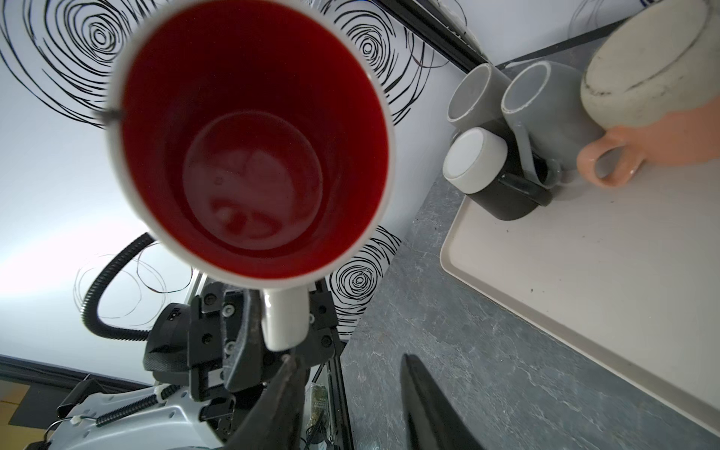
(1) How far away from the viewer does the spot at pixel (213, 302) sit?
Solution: 17.7 cm.
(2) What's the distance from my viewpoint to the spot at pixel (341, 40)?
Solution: 8.3 cm.
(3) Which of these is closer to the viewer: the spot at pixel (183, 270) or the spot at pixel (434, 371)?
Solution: The spot at pixel (434, 371).
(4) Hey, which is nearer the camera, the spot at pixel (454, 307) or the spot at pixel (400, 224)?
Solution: The spot at pixel (454, 307).
